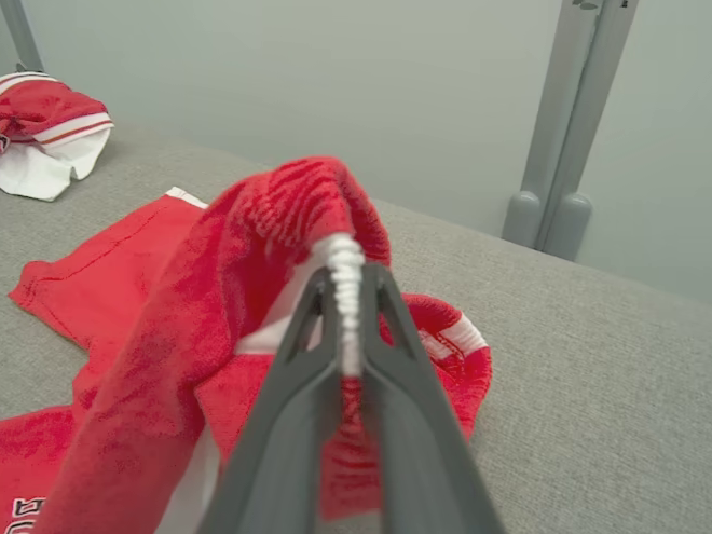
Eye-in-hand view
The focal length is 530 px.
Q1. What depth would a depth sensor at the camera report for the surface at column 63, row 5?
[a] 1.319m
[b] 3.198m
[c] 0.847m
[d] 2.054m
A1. [c] 0.847m

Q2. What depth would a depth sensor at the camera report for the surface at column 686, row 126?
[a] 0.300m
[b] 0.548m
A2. [b] 0.548m

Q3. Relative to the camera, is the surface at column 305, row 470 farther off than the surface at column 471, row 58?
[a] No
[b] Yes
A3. [a] No

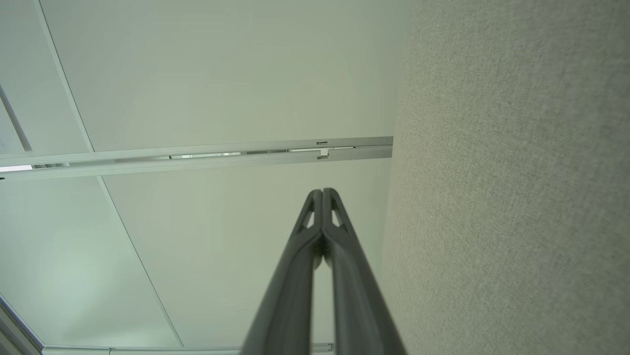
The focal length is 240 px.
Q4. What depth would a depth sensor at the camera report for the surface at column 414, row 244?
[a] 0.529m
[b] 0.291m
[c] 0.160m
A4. [b] 0.291m

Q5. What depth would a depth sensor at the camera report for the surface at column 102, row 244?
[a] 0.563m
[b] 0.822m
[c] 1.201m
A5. [b] 0.822m

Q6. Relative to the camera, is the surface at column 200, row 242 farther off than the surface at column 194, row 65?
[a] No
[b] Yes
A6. [b] Yes

